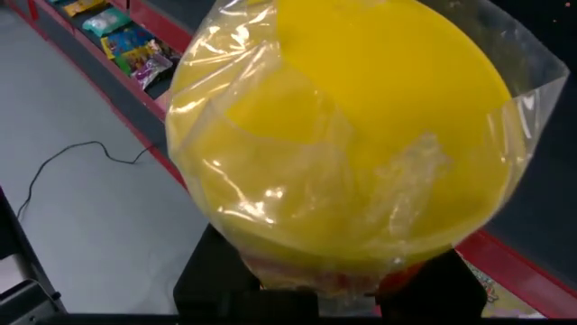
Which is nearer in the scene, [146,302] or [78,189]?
[146,302]

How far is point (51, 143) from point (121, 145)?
1.213 feet

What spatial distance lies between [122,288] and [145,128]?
27.18 inches

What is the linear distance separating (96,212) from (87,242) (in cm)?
13.1

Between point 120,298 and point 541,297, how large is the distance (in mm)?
1259

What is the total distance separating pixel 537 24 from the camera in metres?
0.40

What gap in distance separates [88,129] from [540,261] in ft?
5.84

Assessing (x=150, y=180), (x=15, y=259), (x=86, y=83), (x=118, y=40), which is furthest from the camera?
(x=86, y=83)

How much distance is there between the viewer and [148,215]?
1.27 m

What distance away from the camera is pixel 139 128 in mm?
1412

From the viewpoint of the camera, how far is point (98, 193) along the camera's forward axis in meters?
1.34

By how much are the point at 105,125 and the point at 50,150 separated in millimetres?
281

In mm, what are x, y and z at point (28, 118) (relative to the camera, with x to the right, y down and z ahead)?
(-1373, -233, 1574)

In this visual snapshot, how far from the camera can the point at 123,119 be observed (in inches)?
59.04

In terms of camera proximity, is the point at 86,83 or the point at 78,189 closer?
the point at 78,189

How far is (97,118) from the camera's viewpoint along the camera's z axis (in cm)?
154.4

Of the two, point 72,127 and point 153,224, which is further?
point 72,127

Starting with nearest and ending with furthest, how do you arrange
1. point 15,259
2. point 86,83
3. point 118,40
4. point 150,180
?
point 15,259
point 118,40
point 150,180
point 86,83

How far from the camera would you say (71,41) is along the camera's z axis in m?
1.58

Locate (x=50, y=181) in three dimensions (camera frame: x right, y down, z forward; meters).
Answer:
(-1.112, 0.090, 1.390)

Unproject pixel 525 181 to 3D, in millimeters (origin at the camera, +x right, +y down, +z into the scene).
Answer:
(258, 21, 321)

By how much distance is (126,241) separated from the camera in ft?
4.00

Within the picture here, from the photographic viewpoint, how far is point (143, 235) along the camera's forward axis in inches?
48.30
